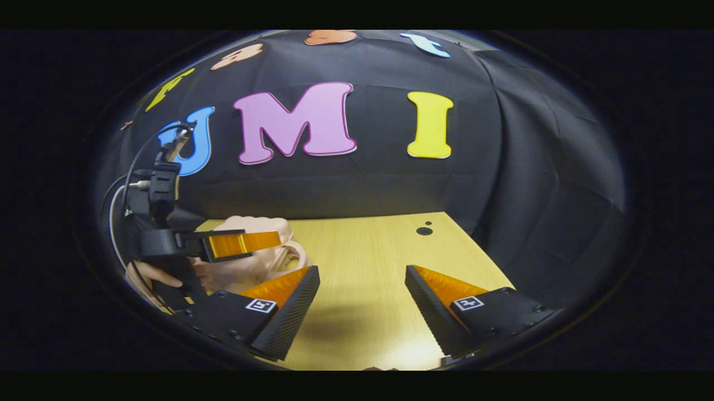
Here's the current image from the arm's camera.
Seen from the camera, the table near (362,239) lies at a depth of 51 centimetres.
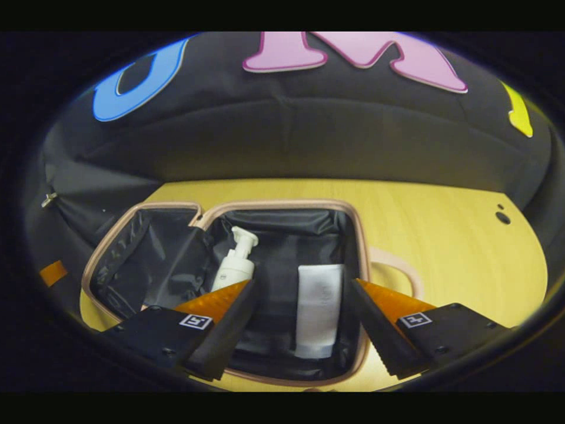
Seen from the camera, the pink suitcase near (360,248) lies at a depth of 18 centimetres.
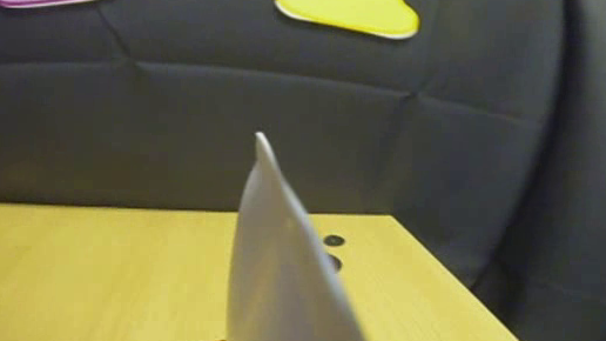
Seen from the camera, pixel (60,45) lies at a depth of 29 centimetres.
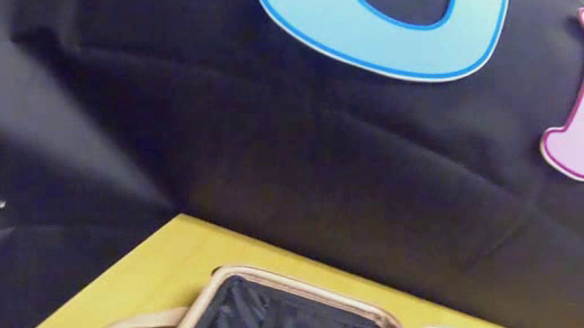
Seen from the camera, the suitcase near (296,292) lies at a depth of 39 centimetres.
